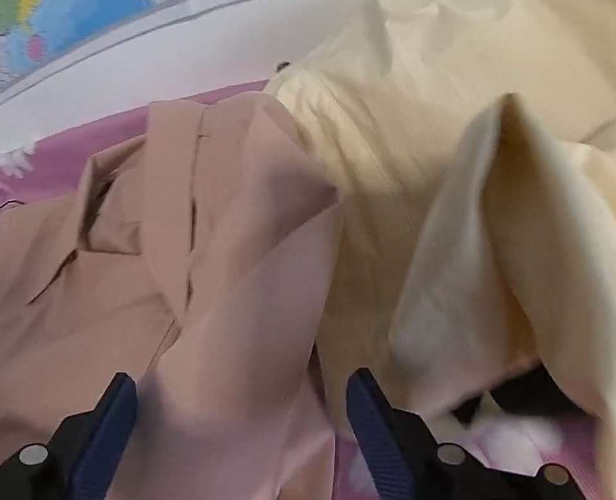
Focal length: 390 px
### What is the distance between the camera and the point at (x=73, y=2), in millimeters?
Around 255mm.

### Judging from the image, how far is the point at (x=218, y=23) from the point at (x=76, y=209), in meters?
Around 0.199m.

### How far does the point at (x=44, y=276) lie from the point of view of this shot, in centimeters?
Around 28.1cm.

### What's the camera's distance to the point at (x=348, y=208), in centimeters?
Around 18.3cm.

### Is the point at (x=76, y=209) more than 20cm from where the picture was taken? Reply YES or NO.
YES.

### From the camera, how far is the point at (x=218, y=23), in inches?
Around 10.3in.

